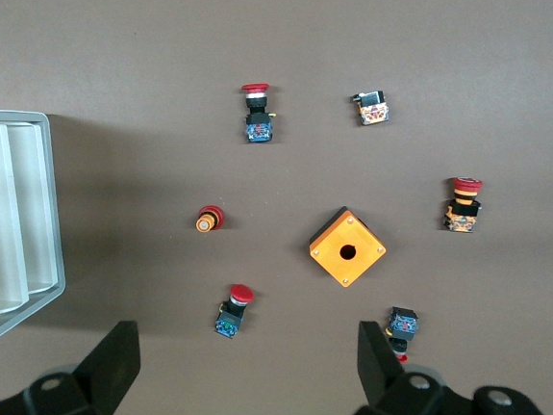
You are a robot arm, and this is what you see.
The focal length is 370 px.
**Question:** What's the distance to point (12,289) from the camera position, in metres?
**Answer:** 0.512

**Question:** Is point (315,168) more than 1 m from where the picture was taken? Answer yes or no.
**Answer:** No

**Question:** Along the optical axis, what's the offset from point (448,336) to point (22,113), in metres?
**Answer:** -0.085

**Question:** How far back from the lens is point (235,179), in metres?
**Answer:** 0.553

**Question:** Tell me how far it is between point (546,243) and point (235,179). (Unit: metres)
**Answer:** 0.472

